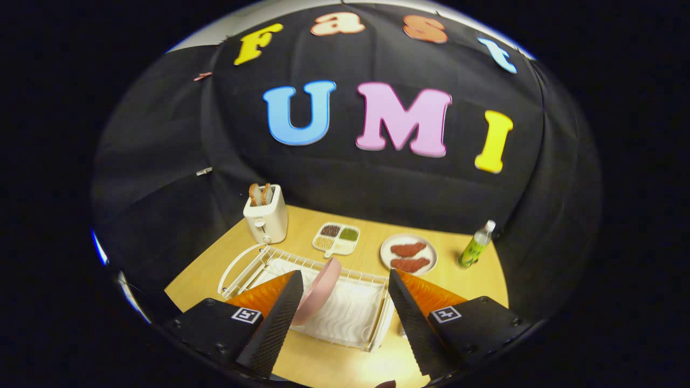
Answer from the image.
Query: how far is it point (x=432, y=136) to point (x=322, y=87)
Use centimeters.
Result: approximately 46.8 cm
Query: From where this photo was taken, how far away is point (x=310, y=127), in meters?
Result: approximately 0.650 m
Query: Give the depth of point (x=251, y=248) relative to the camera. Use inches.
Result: approximately 20.5 in
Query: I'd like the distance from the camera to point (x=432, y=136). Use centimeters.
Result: approximately 56.5 cm
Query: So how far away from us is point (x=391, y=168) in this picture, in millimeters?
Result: approximately 676 mm
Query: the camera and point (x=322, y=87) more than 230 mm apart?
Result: yes
